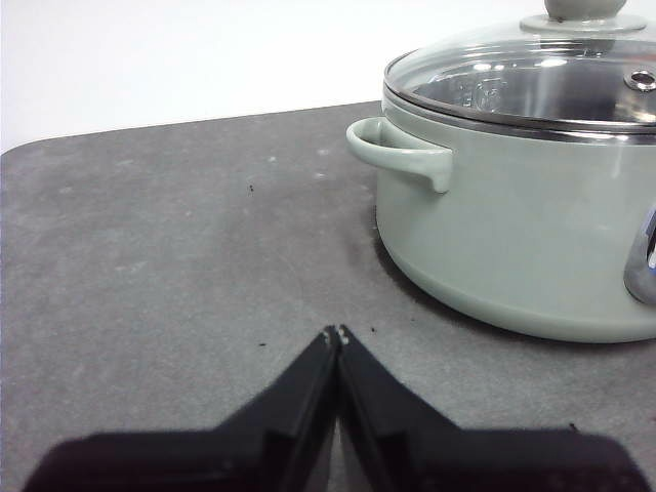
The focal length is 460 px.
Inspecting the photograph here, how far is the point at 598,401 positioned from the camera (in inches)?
9.90

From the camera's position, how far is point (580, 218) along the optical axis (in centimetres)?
22.2

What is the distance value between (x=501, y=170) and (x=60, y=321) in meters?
0.31

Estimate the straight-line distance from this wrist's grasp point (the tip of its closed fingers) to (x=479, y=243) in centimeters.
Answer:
14.8

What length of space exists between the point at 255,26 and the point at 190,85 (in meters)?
0.13

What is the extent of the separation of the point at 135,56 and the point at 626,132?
665 millimetres

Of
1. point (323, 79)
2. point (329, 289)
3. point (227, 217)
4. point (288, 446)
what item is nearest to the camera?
point (288, 446)

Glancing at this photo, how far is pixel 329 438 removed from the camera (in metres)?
0.12

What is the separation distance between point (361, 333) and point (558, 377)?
0.12 m

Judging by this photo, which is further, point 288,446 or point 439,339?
point 439,339

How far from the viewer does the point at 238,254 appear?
0.40 metres

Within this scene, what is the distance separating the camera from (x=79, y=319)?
33.8 centimetres

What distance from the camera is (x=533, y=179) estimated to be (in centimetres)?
22.3

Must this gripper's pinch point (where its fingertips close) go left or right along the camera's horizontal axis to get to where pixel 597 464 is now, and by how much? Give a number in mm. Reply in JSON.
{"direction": "right", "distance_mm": 29}

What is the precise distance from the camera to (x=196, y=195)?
0.50 metres

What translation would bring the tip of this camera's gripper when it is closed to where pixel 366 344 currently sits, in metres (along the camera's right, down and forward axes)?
(0.020, 0.036, 0.166)

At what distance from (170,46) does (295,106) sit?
0.20m

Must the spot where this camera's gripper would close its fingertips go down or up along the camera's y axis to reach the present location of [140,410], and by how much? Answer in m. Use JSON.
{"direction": "down", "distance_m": 0.067}

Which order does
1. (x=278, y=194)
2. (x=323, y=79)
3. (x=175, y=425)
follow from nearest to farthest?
(x=175, y=425), (x=278, y=194), (x=323, y=79)

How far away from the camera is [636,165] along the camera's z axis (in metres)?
0.20

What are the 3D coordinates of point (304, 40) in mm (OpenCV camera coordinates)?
(-47, -315, 713)

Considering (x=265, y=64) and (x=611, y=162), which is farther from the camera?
(x=265, y=64)

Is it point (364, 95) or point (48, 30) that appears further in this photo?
point (364, 95)

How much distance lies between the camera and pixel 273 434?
6.1 centimetres

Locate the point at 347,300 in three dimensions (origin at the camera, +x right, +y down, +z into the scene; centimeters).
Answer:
(0.9, 3.9, 33.7)

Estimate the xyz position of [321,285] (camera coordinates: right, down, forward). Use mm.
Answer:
(-11, 30, 354)

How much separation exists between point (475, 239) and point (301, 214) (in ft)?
0.73
